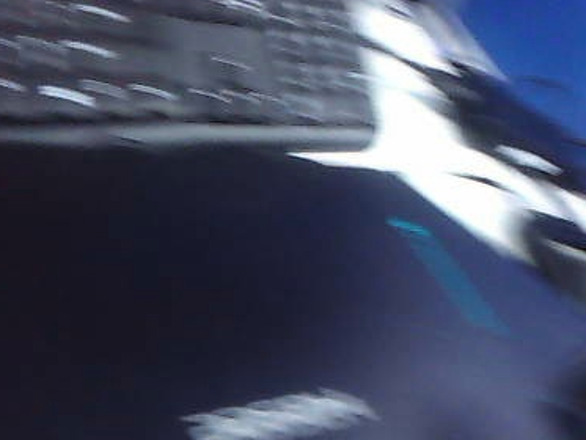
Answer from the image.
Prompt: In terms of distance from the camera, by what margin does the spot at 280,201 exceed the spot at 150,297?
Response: 7.0 cm

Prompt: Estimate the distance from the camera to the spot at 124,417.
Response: 23.5 cm

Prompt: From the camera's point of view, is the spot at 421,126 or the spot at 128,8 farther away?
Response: The spot at 421,126

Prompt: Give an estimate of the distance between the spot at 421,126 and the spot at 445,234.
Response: 13.3 cm

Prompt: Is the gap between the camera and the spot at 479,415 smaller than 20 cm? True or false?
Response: False

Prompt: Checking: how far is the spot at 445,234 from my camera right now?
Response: 38.9 cm

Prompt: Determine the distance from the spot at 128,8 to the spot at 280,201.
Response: 12.0 cm

